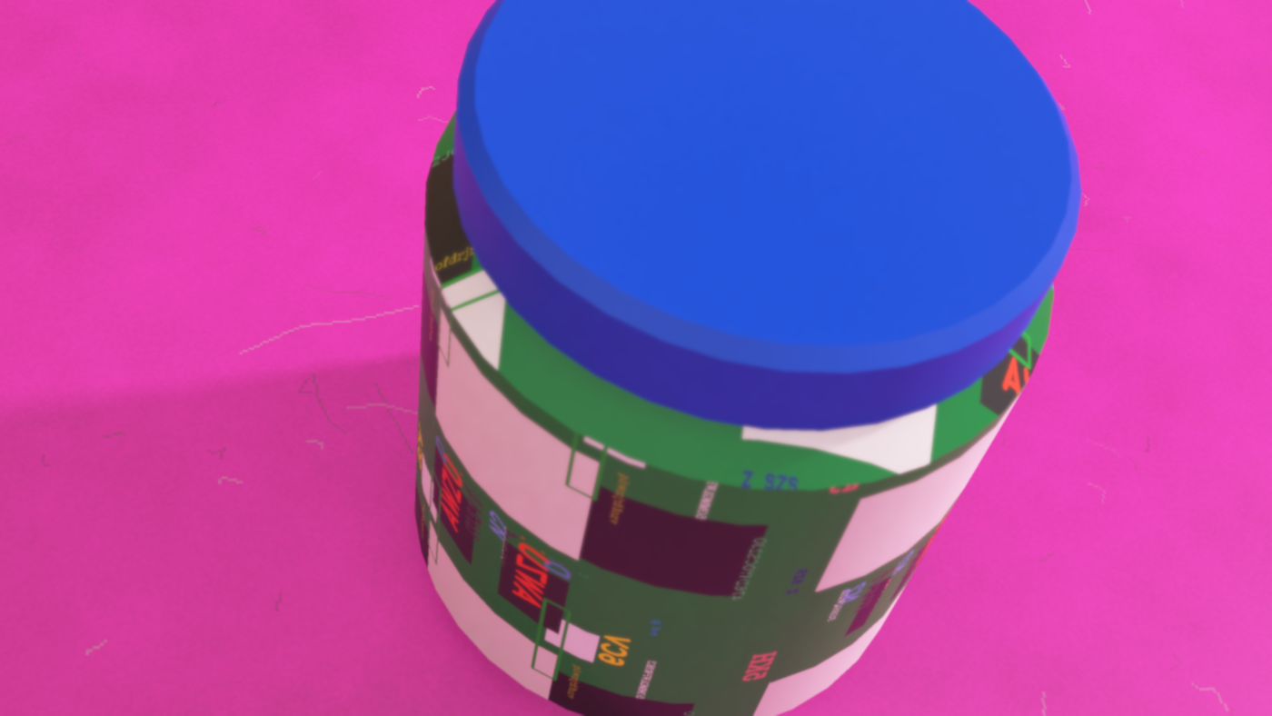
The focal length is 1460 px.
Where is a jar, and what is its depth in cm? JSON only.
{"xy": [721, 331], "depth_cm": 15.1}
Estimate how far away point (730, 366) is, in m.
0.152
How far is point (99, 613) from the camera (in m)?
0.225
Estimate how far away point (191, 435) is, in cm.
24.6
